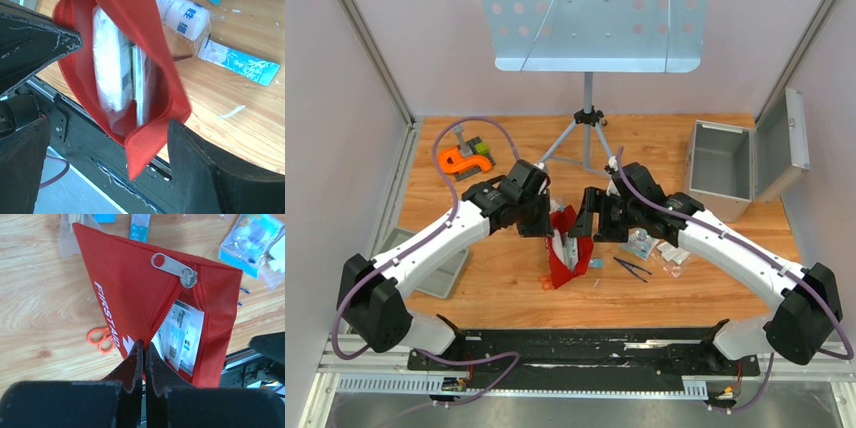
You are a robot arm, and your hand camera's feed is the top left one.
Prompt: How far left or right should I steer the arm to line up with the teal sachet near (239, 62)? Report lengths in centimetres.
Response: 13.1 cm to the right

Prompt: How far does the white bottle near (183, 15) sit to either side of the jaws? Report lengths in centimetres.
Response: 7.3 cm to the right

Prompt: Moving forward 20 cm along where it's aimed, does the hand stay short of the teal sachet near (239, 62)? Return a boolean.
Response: False

